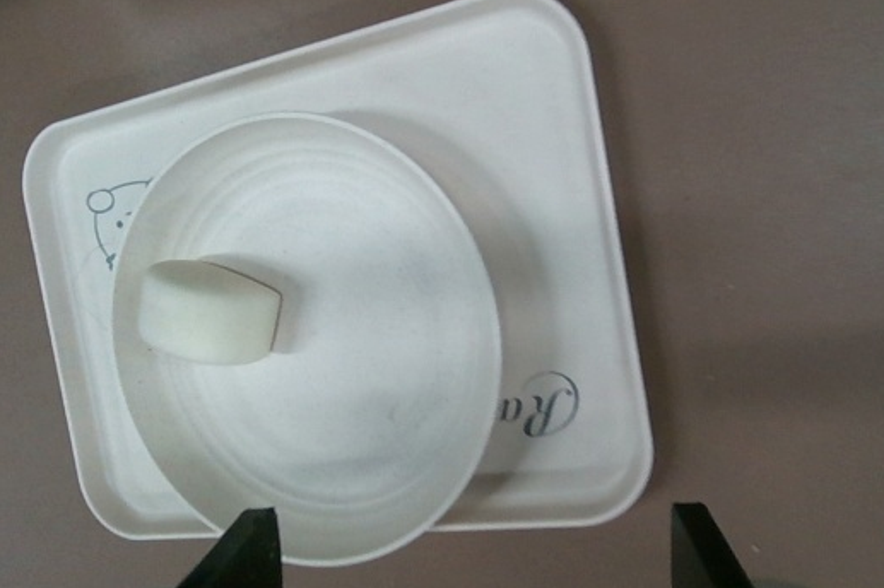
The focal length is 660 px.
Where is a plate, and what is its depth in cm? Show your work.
Location: (354, 431)
Edges: (306, 115), (306, 563)
Size in the image = 563 - 115 = 448 px
Physical size ~ 19.9 cm
Distance = focal length * physical size / size in the image = 660 * 19.9 / 448 = 29.3 cm
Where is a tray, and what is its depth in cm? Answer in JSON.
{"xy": [476, 86], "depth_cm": 27.7}
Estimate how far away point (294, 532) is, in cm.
31.1
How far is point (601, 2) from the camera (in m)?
0.263
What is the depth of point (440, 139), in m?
0.285
